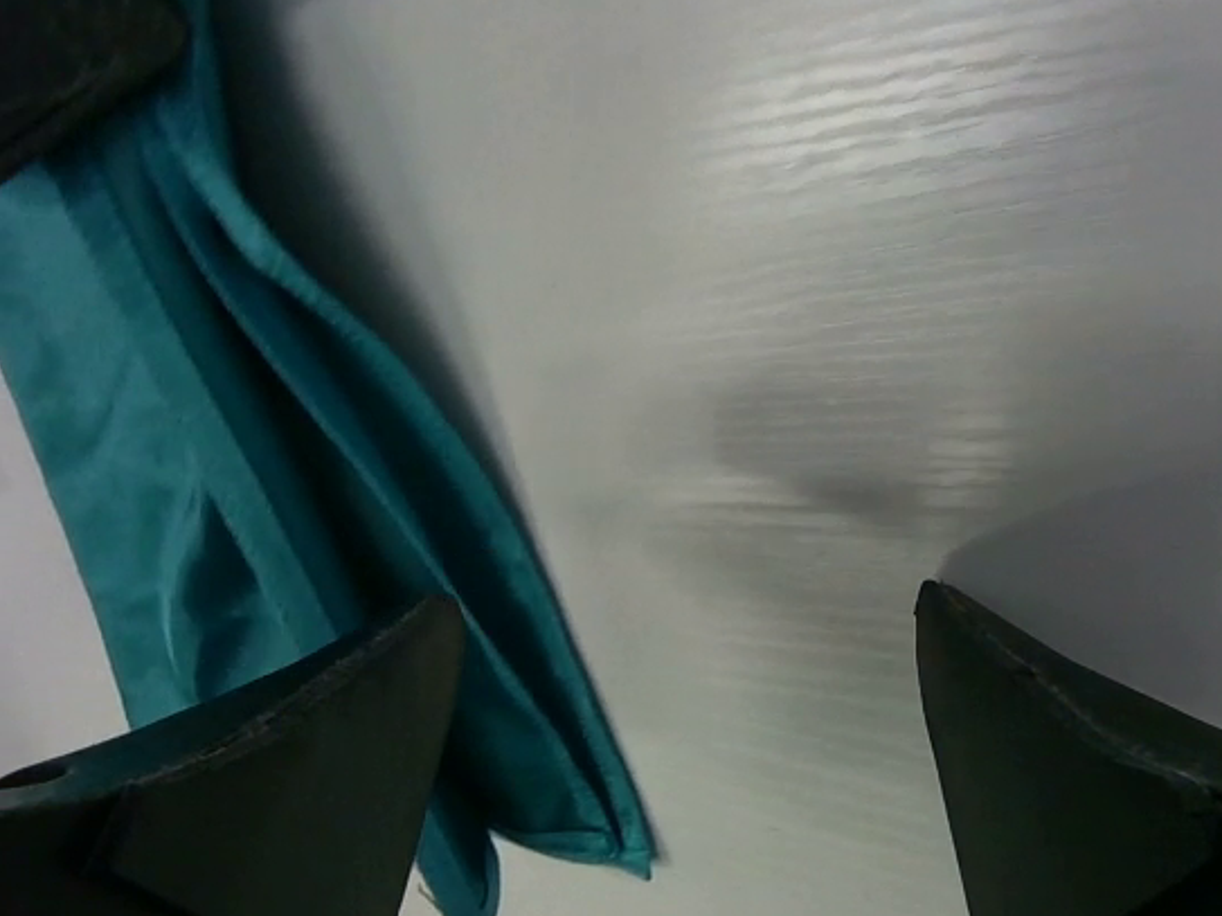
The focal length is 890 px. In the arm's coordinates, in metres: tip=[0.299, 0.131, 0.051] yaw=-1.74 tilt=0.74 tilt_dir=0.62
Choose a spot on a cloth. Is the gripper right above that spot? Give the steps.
Cloth: at (259, 487)
Where the gripper would land: (767, 549)
Offset right in the image ≈ -0.117 m
Offset up in the image ≈ 0.000 m
Image right, in the arm's axes = (cos(yaw), sin(yaw)) = (cos(-1.74), sin(-1.74)) = (-0.168, -0.986)
Image up, in the arm's axes = (-sin(yaw), cos(yaw)) = (0.986, -0.168)
Move = offset right × image right + offset up × image up = -0.117 × (-0.168, -0.986) + 0.000 × (0.986, -0.168) = (0.020, 0.115) m
Target = tip + move = (0.299, 0.131) + (0.020, 0.115) = (0.319, 0.246) m
Distance to move = √(0.020² + 0.115²) = 0.117 m
Lined up (within 0.02 m)? 0.117 ≥ 0.02, so no
